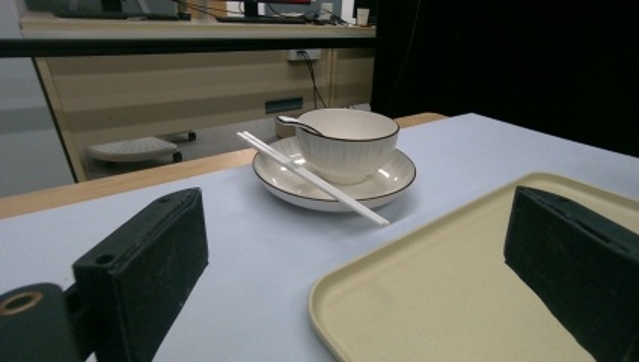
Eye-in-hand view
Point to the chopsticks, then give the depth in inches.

(317,181), 12.2 in

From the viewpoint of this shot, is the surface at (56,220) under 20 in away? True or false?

true

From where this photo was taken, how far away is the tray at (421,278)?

9.8 in

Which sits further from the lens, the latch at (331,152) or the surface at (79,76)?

latch not found

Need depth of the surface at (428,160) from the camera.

18.3 in

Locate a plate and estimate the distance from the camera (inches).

(392,177), 14.9 in

